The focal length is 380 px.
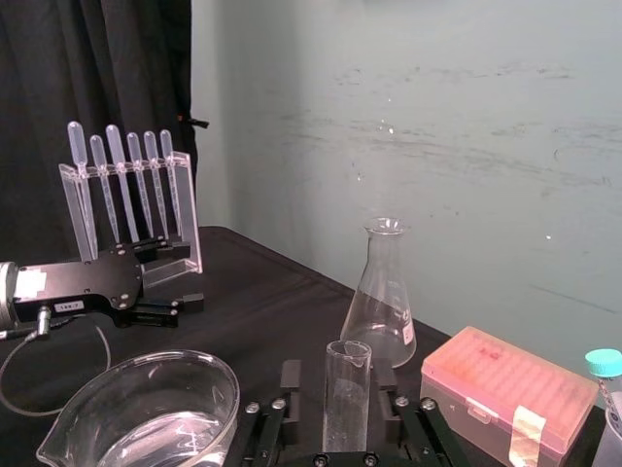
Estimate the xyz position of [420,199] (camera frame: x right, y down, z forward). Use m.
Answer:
(0.204, -0.077, 0.740)

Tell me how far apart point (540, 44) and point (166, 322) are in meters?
0.595

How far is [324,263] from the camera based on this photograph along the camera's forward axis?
101.9 cm

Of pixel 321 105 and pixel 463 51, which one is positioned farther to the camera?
pixel 321 105

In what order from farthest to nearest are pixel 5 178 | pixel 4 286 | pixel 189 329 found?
pixel 5 178
pixel 189 329
pixel 4 286

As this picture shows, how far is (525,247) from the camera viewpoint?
24.11 inches

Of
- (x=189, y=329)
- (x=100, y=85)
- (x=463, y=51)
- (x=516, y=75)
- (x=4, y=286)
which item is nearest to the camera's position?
(x=4, y=286)

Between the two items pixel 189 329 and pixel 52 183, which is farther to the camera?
pixel 52 183

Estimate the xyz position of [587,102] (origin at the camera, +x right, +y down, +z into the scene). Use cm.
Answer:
(36.2, -18.2, 50.3)

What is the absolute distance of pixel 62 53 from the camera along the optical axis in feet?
2.881

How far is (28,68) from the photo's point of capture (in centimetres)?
89.4

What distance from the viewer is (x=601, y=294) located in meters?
0.546

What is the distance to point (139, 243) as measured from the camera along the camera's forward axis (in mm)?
391

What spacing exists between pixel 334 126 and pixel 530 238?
468 mm

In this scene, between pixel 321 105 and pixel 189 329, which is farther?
pixel 321 105

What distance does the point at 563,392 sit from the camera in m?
0.301

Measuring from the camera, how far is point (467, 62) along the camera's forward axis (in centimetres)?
60.7

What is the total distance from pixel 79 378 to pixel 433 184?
614mm

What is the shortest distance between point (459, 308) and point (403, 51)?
1.613ft

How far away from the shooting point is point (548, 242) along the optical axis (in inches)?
22.98

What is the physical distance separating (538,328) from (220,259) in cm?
54.7

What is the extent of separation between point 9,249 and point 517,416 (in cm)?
121.4

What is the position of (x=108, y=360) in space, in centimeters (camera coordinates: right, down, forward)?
(-22.4, 13.1, 41.1)
